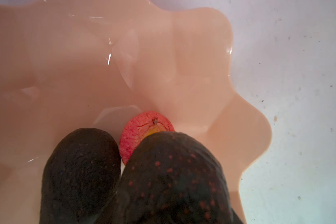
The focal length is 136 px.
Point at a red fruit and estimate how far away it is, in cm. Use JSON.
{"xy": [135, 134], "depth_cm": 11.5}
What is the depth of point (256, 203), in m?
0.21
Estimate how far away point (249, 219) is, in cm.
20.5
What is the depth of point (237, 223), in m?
0.06
